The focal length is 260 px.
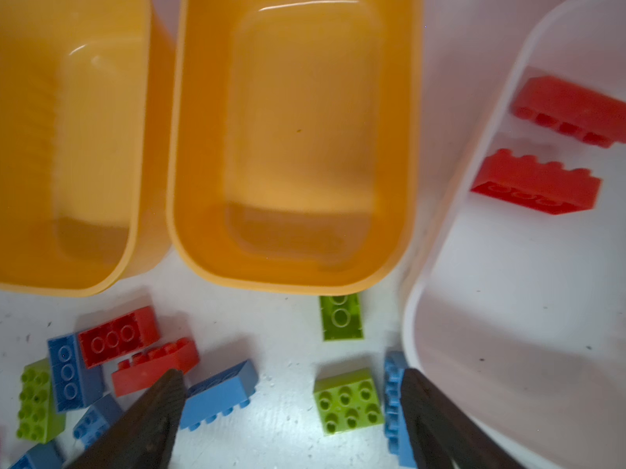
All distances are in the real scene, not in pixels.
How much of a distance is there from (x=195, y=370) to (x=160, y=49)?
25.8cm

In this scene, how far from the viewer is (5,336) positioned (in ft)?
0.83

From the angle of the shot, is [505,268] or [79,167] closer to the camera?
[505,268]

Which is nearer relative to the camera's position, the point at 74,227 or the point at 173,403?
the point at 173,403

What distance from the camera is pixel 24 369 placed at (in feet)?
0.76

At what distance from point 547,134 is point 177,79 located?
27.7 cm

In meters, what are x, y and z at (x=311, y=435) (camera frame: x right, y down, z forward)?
(-0.002, 0.161, 0.226)

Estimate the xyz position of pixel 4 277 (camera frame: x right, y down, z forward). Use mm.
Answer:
(-249, 33, 190)

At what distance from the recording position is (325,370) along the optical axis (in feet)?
0.74

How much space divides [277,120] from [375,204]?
111mm

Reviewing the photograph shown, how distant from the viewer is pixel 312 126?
23.2 centimetres

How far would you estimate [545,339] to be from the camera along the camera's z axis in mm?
213

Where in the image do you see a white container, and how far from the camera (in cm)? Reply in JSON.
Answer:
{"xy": [537, 304], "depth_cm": 21.4}

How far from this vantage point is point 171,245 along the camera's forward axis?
0.798 feet

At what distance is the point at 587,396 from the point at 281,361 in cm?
22.2

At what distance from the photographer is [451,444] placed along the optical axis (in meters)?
0.07

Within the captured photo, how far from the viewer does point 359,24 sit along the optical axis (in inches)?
9.06

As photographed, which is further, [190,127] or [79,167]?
[79,167]
